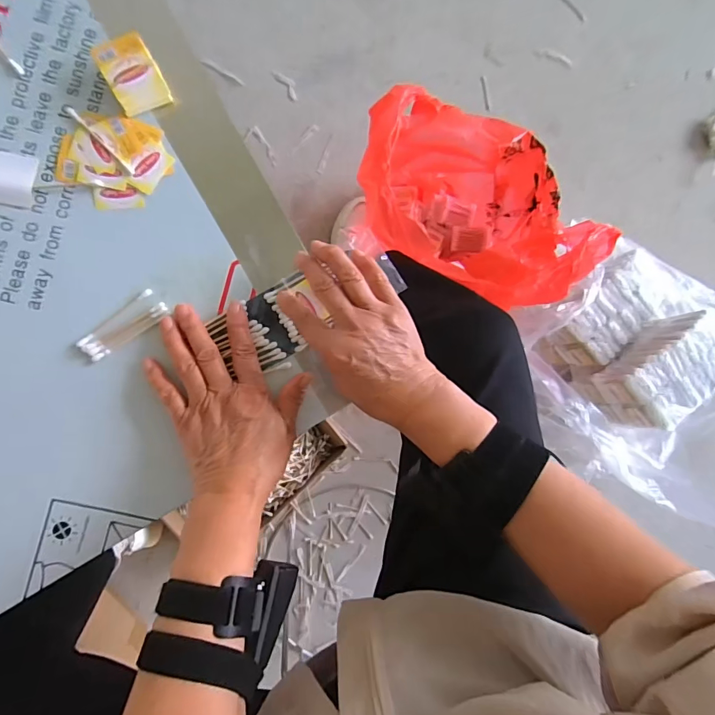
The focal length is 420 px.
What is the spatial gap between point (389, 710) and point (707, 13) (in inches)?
57.38

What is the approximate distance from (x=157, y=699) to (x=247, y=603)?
6.6cm

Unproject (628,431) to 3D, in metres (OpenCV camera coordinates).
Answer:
(0.501, 0.136, 0.778)

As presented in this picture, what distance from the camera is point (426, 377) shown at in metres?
0.33

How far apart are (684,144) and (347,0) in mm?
816

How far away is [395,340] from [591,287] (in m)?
0.44

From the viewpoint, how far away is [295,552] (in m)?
0.81

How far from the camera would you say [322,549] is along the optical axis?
0.82 metres

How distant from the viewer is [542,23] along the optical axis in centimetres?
92.0

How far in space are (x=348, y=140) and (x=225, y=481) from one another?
0.76 m

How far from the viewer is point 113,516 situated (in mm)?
357

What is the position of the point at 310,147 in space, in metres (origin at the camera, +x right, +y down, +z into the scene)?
(-0.094, -0.420, 0.842)

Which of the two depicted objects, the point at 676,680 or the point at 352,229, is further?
the point at 352,229

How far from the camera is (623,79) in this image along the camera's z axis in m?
0.95

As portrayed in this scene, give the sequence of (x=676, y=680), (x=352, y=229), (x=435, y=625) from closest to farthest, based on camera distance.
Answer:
1. (x=676, y=680)
2. (x=435, y=625)
3. (x=352, y=229)

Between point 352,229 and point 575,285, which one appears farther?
point 352,229

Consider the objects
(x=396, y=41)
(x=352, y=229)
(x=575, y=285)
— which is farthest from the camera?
(x=396, y=41)

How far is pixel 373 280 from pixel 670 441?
81.9 cm

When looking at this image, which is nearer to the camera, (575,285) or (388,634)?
(388,634)

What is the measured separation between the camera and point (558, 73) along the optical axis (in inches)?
36.69

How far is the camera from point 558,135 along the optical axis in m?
0.92

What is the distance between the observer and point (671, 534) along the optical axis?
89.7 centimetres

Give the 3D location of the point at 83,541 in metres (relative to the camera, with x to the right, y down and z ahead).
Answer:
(-0.230, 0.154, 0.352)
